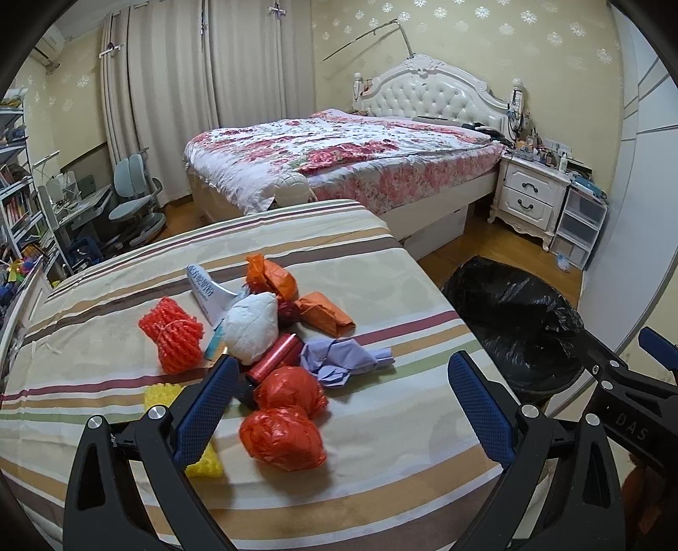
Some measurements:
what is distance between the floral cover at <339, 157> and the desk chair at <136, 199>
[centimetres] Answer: Approximately 220.5 cm.
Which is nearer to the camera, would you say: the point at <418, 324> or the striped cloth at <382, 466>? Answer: The striped cloth at <382, 466> is the nearer one.
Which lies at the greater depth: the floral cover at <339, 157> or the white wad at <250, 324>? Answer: Looks like the floral cover.
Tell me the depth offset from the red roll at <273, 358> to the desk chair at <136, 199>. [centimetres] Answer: The desk chair at <136, 199> is 157.0 cm farther back.
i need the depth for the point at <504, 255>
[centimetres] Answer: Looks like 139.6 cm.
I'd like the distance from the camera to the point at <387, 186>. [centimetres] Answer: It's about 86.4 cm away.
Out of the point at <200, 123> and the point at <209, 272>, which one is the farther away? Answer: The point at <200, 123> is further.
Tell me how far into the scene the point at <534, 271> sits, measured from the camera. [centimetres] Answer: 126.3 cm or so.
